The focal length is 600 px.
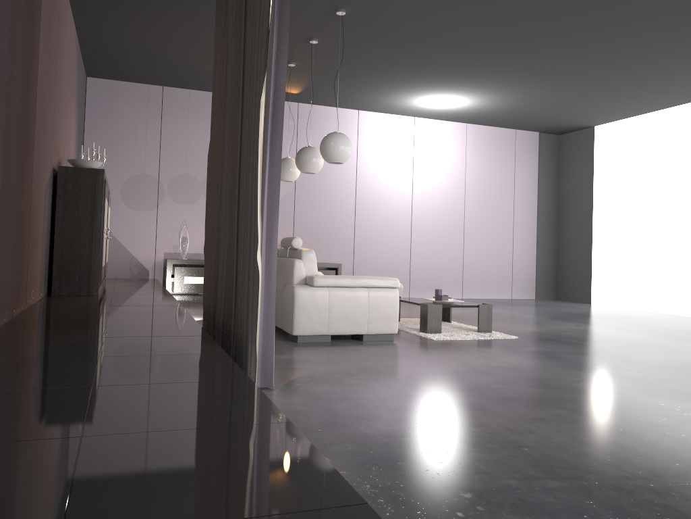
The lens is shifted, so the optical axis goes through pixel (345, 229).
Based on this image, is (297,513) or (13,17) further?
(13,17)

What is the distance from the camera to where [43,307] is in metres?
4.03

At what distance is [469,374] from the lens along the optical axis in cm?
375

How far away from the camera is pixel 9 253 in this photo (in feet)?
10.6

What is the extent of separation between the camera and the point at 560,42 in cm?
625

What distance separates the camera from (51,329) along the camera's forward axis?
3027 millimetres

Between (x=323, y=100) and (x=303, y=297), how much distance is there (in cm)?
490

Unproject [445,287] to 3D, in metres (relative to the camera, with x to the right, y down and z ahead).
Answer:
(1.67, 0.97, 10.03)

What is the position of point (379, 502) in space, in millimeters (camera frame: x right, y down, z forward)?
(102, 814, 1788)

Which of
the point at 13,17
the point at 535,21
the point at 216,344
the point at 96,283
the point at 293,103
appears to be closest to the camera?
the point at 216,344

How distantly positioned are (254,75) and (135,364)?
1.51 m

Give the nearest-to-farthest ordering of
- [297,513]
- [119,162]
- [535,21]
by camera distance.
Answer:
[297,513] < [535,21] < [119,162]

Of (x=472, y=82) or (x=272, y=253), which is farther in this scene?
(x=472, y=82)

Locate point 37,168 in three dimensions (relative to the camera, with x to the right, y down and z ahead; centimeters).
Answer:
(-211, -42, 410)

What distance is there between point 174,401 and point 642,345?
479 cm

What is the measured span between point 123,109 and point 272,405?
755 cm

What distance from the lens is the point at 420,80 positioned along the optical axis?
7.78 meters

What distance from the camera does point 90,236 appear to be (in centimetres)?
506

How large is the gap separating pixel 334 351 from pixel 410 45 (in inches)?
143

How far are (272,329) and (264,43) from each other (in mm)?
1441

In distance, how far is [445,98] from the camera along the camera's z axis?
8.64 m

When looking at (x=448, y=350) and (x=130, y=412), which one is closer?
(x=130, y=412)

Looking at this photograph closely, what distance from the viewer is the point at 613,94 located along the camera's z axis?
8.17 metres
